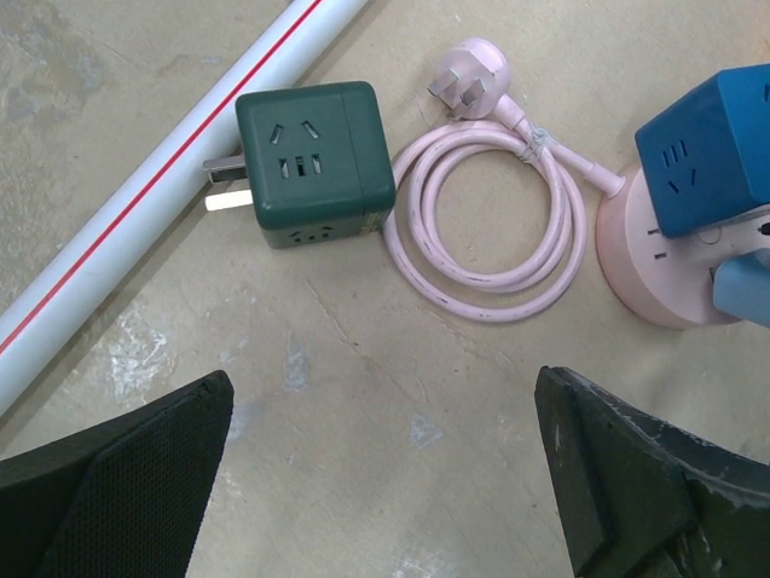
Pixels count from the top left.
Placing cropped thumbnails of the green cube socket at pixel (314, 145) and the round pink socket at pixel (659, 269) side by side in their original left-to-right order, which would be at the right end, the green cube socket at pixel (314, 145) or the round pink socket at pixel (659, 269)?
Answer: the round pink socket
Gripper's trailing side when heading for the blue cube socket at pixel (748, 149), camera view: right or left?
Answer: left
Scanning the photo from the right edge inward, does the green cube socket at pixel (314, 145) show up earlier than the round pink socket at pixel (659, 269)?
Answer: no
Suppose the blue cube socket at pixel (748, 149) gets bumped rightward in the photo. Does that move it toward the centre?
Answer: no
